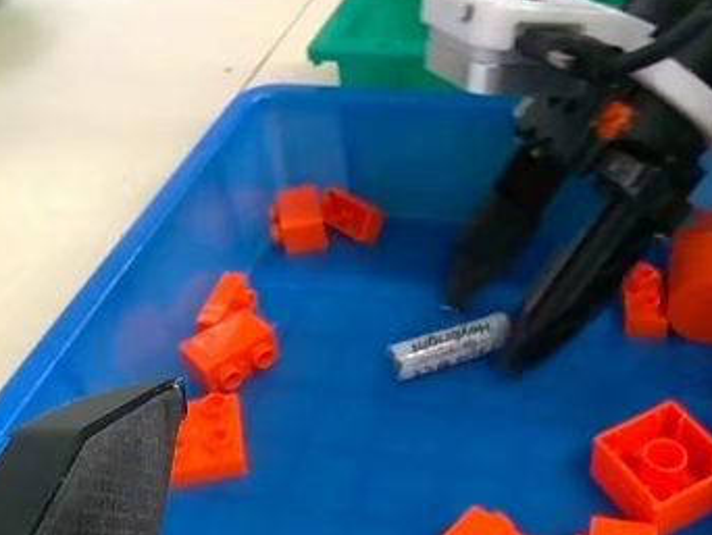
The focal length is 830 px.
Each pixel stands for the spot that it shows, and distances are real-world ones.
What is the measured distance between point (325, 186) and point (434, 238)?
5.6cm

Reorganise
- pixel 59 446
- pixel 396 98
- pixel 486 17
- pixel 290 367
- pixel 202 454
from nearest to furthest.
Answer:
pixel 59 446, pixel 486 17, pixel 202 454, pixel 290 367, pixel 396 98

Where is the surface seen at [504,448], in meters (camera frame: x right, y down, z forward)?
(0.049, 0.060, 0.263)

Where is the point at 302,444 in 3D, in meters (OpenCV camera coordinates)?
(-0.018, 0.061, 0.275)

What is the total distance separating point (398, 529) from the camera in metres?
0.243

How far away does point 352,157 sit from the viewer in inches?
14.39

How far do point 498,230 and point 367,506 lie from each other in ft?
0.392

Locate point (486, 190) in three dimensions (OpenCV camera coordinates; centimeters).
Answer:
(5.6, -3.3, 35.5)

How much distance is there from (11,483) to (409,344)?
22.8 centimetres

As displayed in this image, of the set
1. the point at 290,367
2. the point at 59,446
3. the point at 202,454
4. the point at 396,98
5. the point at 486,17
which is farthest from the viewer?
the point at 396,98

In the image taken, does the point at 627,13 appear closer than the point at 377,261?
Yes

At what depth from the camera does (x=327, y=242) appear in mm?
359

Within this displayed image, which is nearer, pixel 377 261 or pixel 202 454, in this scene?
pixel 202 454

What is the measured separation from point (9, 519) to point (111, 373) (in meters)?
0.203

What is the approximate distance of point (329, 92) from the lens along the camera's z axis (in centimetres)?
36.0

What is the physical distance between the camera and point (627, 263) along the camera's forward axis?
0.272 m

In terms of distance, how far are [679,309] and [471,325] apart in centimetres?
7.4

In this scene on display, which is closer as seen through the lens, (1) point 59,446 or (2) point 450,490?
(1) point 59,446

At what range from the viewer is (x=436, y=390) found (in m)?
0.288

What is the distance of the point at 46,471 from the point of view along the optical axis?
2.77 inches

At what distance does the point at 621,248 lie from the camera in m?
0.268

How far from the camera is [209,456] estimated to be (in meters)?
0.264

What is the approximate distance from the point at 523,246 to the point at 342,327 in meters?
0.077
